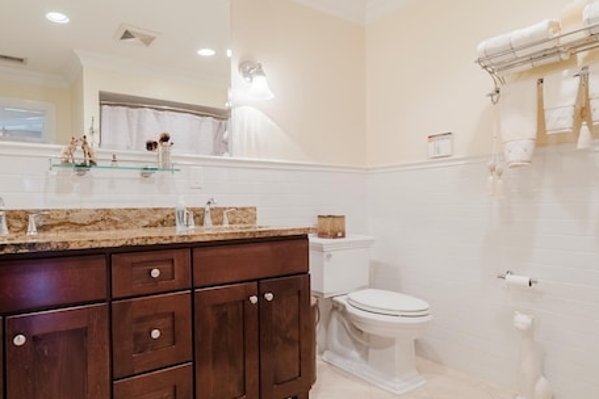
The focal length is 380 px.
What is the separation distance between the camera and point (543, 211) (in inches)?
83.6

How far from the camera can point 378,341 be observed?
7.34ft

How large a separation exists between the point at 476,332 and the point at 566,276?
23.6 inches

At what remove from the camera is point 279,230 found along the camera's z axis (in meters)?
1.69

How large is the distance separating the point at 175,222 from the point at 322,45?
1654mm

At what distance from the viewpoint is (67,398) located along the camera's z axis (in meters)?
1.16

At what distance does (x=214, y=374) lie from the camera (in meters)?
1.49

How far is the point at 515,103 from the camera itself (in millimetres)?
2072

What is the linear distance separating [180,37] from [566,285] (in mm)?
2412

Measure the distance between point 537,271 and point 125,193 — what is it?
2182mm

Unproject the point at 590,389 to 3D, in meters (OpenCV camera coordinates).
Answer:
(1.36, 0.89, 1.98)

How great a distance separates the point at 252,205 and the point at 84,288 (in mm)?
1241

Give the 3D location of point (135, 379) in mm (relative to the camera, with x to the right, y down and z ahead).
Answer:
(-580, 636, 1296)

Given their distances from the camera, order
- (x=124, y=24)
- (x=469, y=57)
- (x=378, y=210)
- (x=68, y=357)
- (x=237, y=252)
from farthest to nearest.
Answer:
(x=378, y=210) → (x=469, y=57) → (x=124, y=24) → (x=237, y=252) → (x=68, y=357)

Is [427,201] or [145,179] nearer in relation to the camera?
[145,179]

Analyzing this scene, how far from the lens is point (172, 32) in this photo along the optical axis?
2059 mm

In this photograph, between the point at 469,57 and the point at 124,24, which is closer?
the point at 124,24

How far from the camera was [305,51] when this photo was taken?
2627 mm

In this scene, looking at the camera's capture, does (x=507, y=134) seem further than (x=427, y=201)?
No

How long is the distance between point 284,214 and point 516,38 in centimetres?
155

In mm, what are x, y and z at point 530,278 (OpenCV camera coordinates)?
(1171, 406, 2110)

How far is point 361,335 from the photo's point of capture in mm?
2349

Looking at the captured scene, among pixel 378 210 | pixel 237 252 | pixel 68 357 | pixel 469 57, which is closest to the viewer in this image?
pixel 68 357
